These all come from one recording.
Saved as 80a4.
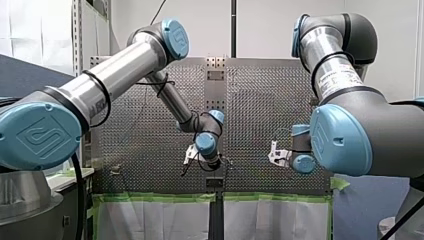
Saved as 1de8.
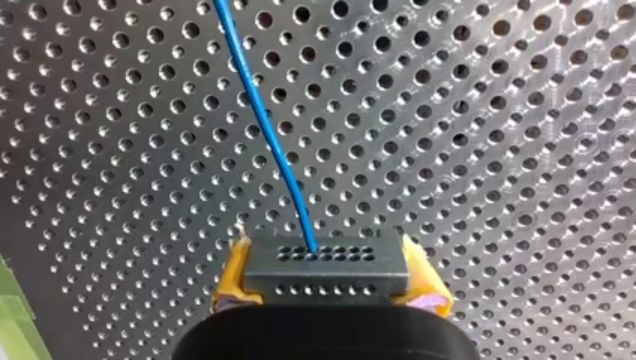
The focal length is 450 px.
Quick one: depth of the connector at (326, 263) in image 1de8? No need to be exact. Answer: I'd say 0.12 m.
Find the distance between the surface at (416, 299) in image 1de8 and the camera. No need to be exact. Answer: The surface at (416, 299) in image 1de8 sits about 0.11 m away.
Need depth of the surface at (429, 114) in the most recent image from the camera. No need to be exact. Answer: 0.26 m or so.
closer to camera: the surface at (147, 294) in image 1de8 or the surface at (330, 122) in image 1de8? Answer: Closer: the surface at (330, 122) in image 1de8
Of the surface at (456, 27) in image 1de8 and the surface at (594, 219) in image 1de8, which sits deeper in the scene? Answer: That's the surface at (594, 219) in image 1de8.
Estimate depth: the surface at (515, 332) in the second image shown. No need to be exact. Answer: Roughly 0.34 m.
